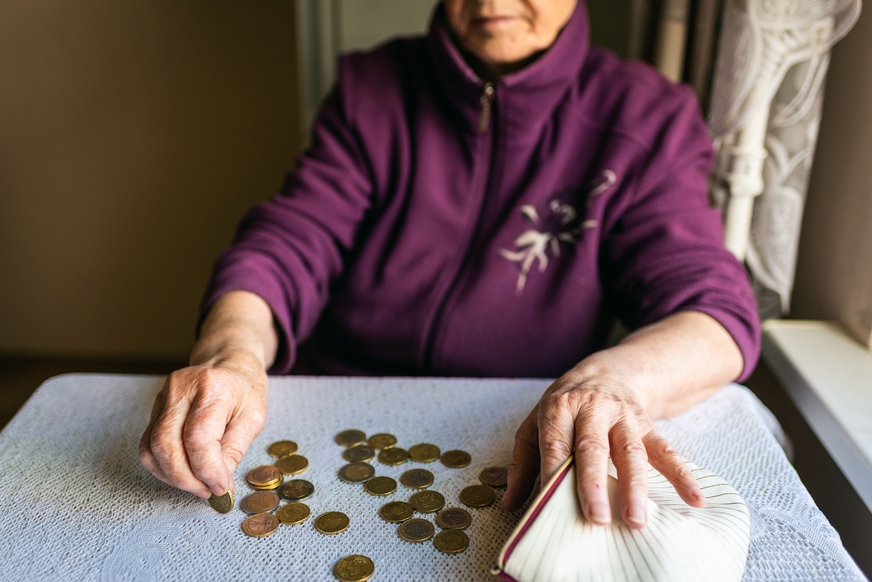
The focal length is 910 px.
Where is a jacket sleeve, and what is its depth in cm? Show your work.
Pixel: (677, 242)
Edge pixels: (667, 119), (737, 378)
Apparent size = √((737 − 667)² + (378 − 119)²) = 268 px
Physical size ≈ 29.0 cm
Depth = focal length × physical size ÷ apparent size = 910 × 29.0 ÷ 268 = 98.5 cm
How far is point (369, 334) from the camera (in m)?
1.052
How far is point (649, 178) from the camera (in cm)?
100.2
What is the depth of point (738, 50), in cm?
103.1
